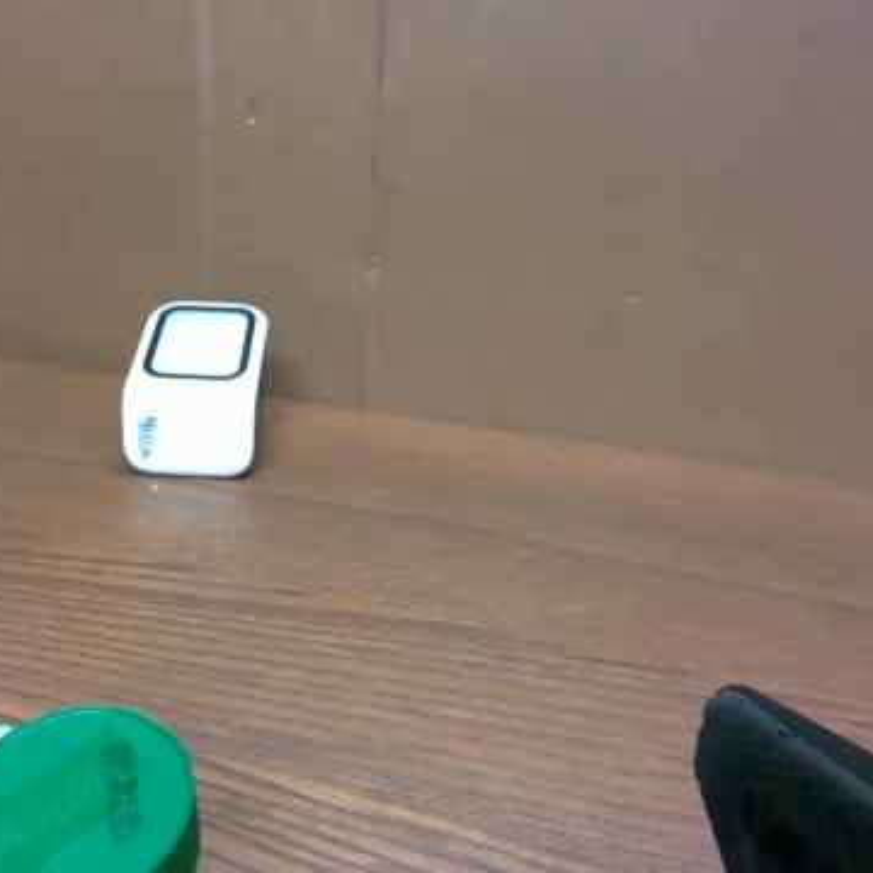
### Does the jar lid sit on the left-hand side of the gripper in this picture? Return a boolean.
True

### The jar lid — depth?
20.7 cm.

